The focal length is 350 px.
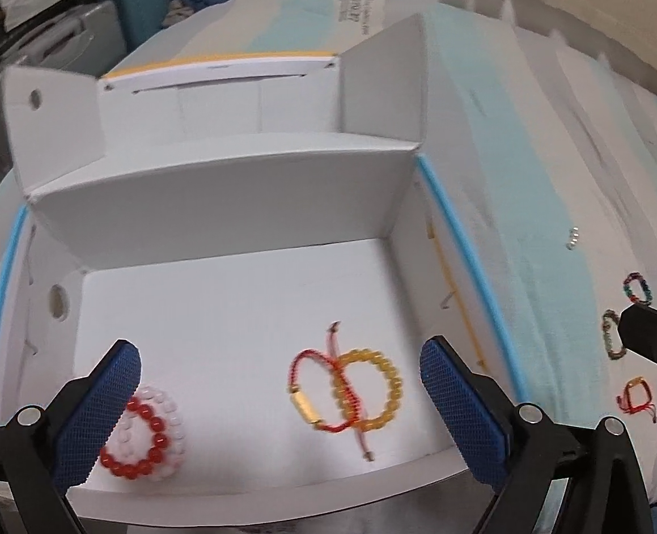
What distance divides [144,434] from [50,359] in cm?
10.2

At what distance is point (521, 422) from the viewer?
6.8cm

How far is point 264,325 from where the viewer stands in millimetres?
301

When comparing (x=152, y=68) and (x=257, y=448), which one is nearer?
(x=257, y=448)

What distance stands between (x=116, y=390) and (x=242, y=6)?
3.422 ft

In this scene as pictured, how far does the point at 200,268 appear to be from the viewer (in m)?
0.322

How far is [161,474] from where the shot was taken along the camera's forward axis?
0.214 meters

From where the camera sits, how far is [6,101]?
16.4 centimetres

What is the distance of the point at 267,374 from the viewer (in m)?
0.279

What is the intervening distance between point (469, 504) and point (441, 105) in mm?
592

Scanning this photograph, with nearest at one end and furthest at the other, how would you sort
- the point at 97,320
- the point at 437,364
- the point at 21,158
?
the point at 437,364 → the point at 21,158 → the point at 97,320

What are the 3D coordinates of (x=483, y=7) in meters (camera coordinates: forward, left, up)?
(0.892, -0.594, 0.890)

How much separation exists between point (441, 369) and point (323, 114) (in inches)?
16.97

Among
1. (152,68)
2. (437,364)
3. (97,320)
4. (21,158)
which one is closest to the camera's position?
(437,364)

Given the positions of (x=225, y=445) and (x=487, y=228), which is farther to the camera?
(x=487, y=228)

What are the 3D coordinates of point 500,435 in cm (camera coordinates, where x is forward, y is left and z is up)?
(6.7, -4.1, -3.9)

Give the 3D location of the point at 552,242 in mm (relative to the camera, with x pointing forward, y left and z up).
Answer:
(398, -304, 27)

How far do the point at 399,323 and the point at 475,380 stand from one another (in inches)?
9.16

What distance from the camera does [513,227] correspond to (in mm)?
404

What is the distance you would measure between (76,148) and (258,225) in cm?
23.1

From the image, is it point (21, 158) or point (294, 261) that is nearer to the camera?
point (21, 158)

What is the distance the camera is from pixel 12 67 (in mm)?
161

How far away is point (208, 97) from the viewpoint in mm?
404
